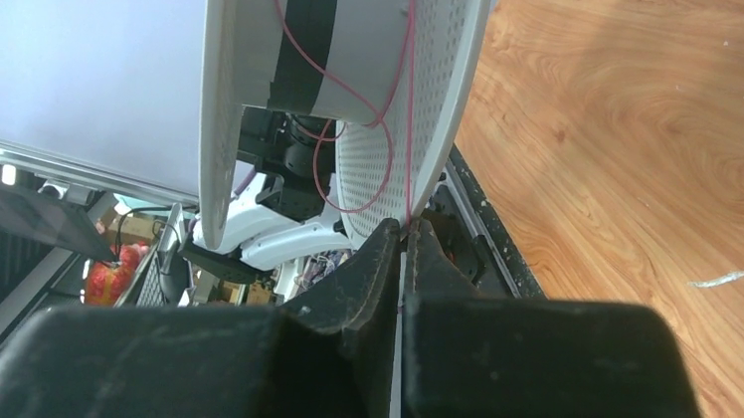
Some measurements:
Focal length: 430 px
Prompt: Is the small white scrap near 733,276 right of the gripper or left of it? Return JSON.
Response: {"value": "right"}

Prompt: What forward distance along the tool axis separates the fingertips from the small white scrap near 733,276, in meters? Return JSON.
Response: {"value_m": 0.028}

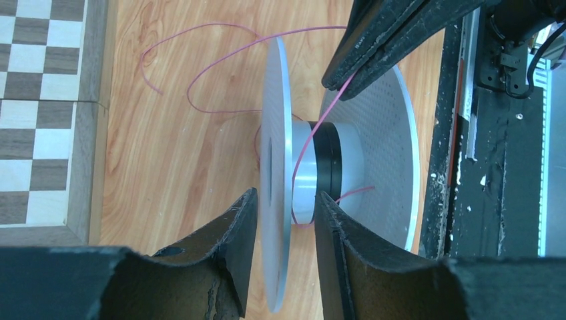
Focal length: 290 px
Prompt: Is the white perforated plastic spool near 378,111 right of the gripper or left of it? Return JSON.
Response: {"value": "right"}

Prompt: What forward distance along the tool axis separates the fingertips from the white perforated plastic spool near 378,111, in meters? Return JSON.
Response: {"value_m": 0.056}

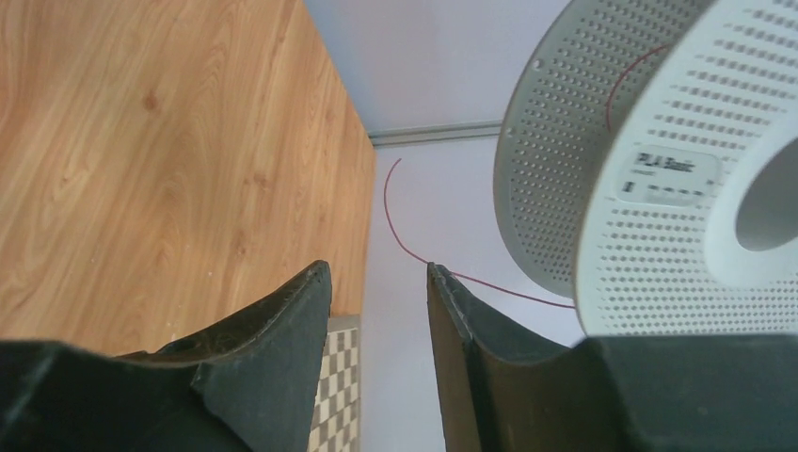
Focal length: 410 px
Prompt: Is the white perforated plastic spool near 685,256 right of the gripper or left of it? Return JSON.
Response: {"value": "right"}

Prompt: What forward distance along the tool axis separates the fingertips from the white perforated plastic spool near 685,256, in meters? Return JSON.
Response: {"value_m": 0.007}

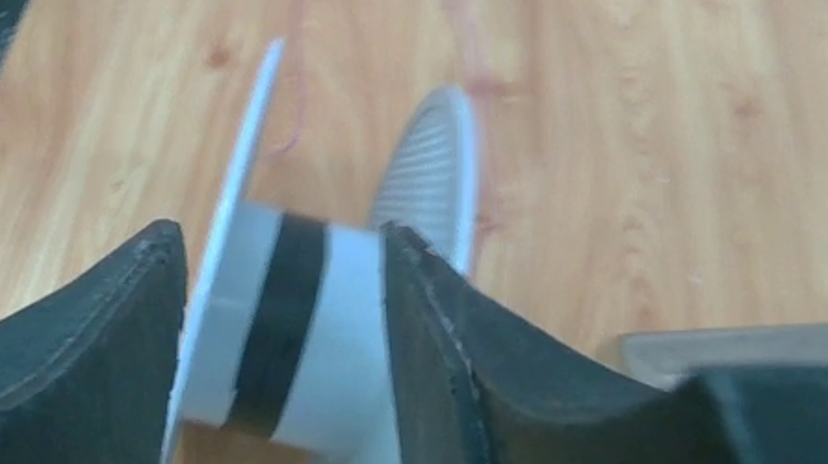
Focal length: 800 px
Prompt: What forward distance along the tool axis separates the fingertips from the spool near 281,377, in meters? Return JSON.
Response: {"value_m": 0.027}

